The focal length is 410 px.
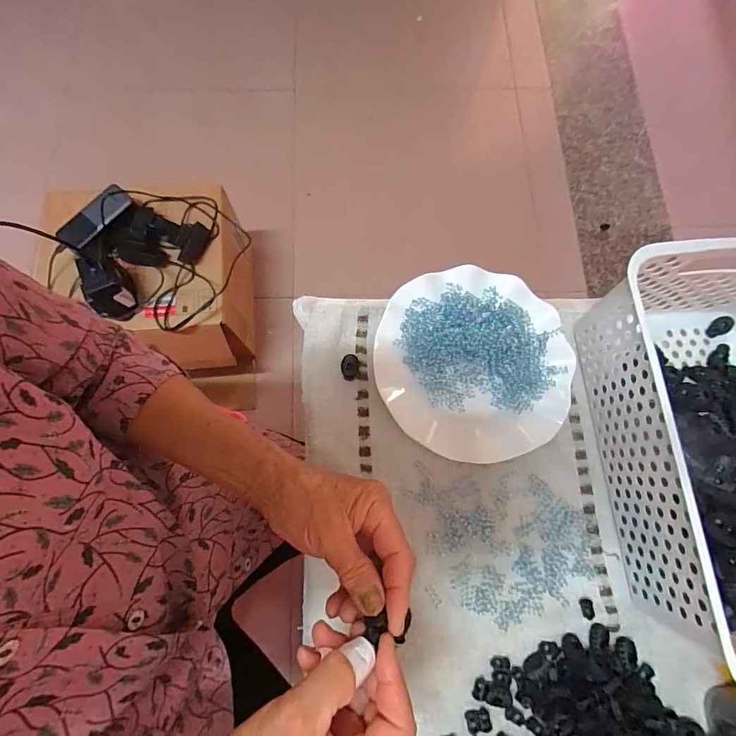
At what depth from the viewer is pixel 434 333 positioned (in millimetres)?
390

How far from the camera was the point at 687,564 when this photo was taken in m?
0.286

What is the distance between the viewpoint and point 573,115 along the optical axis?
1132 millimetres

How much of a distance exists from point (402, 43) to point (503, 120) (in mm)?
383

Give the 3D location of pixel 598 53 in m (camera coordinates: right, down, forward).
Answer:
(0.665, -0.910, 1.193)

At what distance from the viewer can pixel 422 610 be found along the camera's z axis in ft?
1.152

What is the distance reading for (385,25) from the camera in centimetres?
124.2

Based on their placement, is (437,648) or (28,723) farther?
(437,648)

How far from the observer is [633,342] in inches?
12.90

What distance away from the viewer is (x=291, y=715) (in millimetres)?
218

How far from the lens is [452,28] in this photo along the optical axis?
119.1 cm

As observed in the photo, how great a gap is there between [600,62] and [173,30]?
4.232ft

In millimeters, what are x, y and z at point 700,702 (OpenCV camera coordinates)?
(276, 278, 343)

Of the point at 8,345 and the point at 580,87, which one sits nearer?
the point at 8,345

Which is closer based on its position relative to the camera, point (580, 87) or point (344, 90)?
point (580, 87)

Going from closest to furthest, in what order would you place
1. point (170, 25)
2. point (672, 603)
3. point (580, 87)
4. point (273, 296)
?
point (672, 603) → point (273, 296) → point (580, 87) → point (170, 25)

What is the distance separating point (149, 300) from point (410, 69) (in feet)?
3.721

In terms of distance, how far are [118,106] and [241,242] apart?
1162 mm

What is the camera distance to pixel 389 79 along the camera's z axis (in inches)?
53.07

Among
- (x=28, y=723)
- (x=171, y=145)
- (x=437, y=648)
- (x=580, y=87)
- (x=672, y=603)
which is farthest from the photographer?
(x=171, y=145)

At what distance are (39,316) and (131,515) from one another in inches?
6.10

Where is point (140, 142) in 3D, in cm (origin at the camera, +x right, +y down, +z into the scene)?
(-83.9, -83.4, 152.4)

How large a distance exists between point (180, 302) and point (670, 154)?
2.062m
